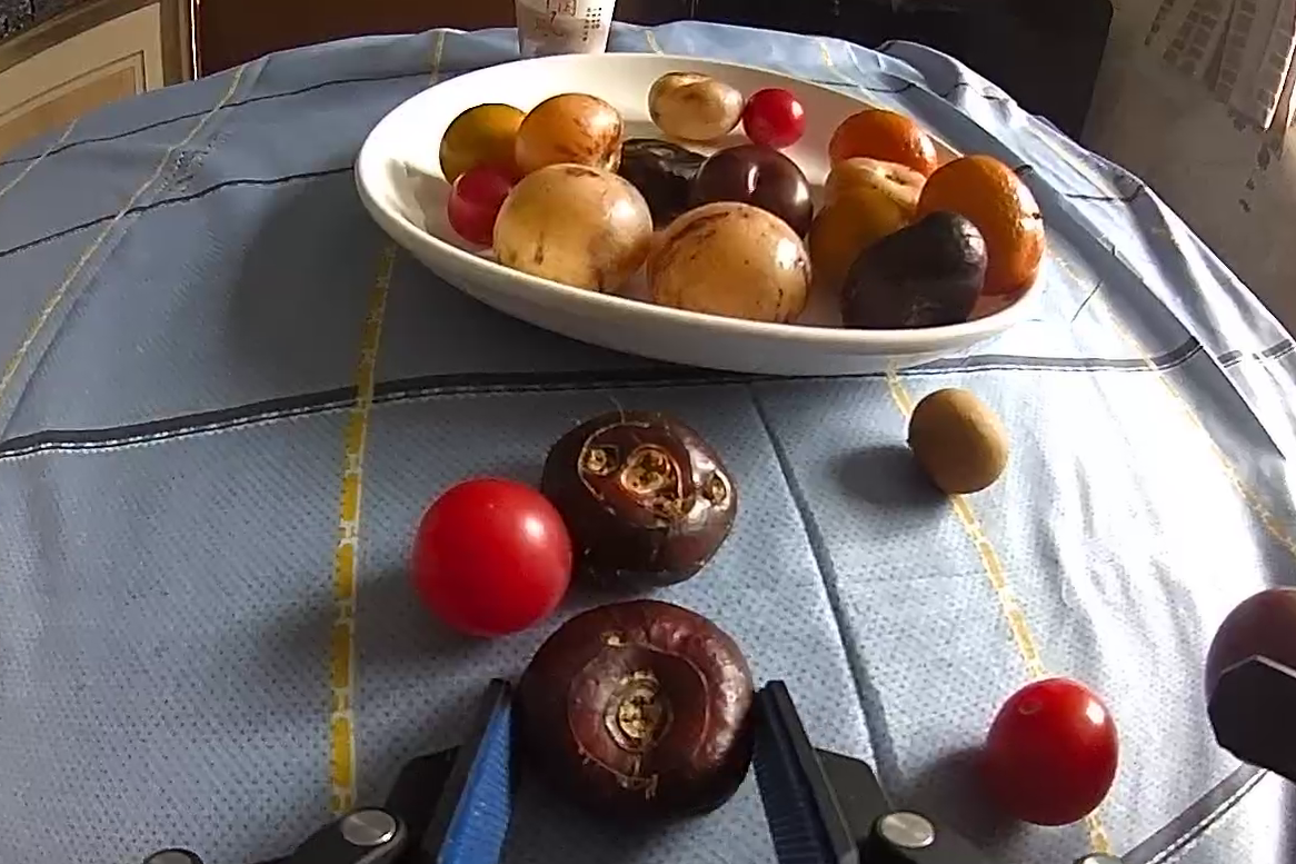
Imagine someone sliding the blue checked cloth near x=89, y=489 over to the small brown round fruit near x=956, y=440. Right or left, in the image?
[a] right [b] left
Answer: [a]
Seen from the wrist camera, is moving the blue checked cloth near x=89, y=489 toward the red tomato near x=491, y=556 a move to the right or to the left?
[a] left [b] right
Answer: [b]
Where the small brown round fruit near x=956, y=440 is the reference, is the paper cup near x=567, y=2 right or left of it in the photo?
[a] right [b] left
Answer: [b]
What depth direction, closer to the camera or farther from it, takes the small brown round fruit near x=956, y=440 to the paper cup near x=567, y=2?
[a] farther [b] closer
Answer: [a]
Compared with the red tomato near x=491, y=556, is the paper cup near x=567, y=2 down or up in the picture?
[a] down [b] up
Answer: [b]
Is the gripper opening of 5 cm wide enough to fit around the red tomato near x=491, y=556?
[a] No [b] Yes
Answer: [b]
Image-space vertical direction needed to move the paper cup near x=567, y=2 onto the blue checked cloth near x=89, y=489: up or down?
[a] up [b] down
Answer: [b]
